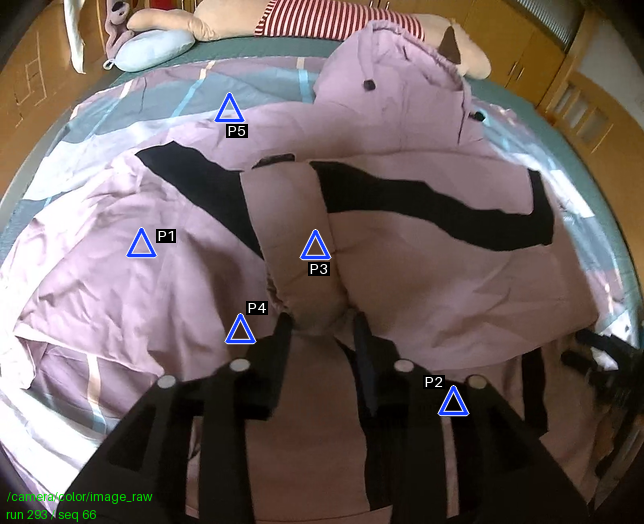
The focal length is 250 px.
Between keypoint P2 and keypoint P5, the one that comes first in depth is keypoint P2.
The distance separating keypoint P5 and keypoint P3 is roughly 29.7 cm.
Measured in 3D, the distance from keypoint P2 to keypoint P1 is 18.8 cm.
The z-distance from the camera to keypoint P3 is 13.1 cm.
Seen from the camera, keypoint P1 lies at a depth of 13.4 cm.
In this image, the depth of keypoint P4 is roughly 13.9 cm.
